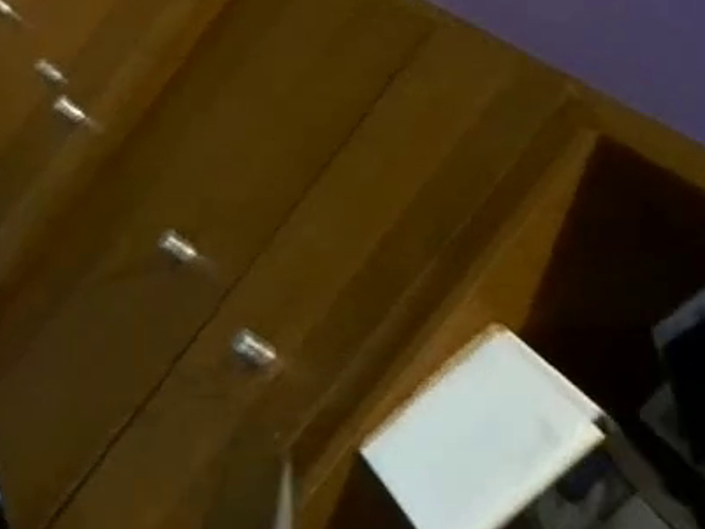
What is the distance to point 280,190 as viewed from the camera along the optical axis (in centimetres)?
67.5

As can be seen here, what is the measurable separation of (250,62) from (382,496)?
320mm

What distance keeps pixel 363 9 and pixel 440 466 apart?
298mm

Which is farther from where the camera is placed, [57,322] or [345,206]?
[57,322]

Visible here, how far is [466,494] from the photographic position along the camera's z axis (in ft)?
1.634

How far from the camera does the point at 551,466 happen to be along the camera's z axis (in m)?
0.487

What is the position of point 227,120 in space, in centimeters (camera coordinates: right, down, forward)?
(-7.2, -8.3, 76.0)

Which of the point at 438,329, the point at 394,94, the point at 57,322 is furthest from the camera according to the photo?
the point at 57,322

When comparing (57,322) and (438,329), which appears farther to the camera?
(57,322)

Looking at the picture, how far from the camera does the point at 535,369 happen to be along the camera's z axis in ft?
1.722

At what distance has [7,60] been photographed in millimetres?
1125

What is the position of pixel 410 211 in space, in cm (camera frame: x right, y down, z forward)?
(2.6, -2.3, 58.3)

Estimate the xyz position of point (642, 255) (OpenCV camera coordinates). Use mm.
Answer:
(131, -4, 579)

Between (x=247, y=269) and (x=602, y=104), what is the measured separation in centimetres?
20.6

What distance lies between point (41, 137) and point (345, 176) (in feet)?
1.298

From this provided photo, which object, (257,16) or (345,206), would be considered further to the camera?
(257,16)

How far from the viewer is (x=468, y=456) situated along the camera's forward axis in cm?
51.1

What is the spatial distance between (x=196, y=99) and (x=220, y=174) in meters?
0.092

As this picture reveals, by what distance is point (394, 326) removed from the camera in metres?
0.554

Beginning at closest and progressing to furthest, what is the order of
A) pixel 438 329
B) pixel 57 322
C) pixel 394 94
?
pixel 438 329 → pixel 394 94 → pixel 57 322

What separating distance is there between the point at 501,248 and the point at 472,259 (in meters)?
0.014

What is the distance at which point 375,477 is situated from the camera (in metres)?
0.553

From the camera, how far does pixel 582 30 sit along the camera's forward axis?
54.44 inches
